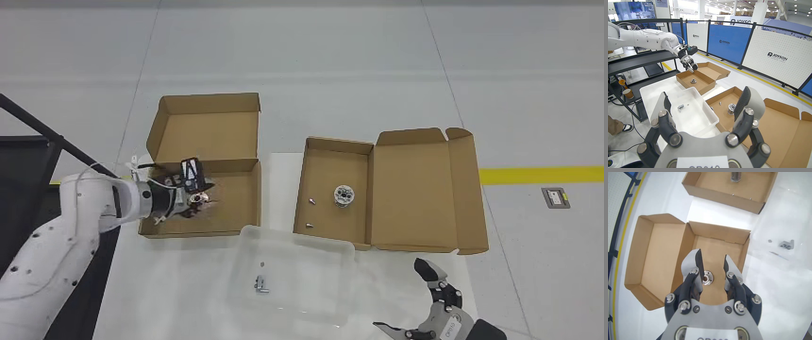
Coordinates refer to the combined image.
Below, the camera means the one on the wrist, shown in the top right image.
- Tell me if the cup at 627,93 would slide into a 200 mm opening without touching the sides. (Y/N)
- Y
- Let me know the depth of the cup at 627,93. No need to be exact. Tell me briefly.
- 717 mm, roughly.
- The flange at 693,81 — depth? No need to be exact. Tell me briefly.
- Close to 689 mm.
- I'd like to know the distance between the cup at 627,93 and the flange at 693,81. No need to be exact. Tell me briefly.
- It comes to 670 mm.
